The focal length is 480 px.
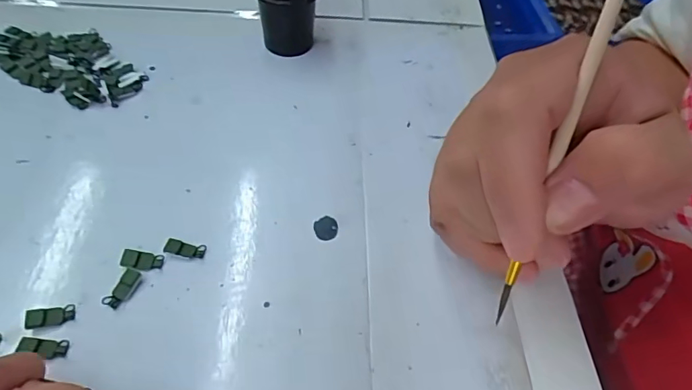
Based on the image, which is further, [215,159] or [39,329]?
[215,159]

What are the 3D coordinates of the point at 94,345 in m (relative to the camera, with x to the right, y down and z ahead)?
(-0.085, 0.051, 0.163)

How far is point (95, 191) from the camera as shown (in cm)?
20.3

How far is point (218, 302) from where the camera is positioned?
0.18 metres

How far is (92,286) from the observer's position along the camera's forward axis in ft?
0.58

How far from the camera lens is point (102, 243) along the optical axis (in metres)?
0.19

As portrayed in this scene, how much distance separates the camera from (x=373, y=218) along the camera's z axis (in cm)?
20.5

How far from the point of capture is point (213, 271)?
0.18 metres

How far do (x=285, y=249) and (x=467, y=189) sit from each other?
0.08 meters

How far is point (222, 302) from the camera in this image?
0.18 m

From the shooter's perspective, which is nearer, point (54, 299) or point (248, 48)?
point (54, 299)

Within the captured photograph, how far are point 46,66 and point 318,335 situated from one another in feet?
0.65

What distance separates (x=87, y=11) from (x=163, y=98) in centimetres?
9.0

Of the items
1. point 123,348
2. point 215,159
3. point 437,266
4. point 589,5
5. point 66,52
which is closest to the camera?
point 123,348

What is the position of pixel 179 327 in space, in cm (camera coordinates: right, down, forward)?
(-5.9, 4.6, 16.9)

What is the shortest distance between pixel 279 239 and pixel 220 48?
0.436 ft

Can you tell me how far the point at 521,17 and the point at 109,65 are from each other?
1001mm

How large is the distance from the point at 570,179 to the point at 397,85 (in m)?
0.14

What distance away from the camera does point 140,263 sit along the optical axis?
0.595 feet

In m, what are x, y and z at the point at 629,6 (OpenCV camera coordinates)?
(0.638, -0.423, 1.083)

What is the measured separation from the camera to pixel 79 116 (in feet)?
0.75

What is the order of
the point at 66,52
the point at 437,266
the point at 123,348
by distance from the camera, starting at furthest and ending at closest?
1. the point at 66,52
2. the point at 437,266
3. the point at 123,348
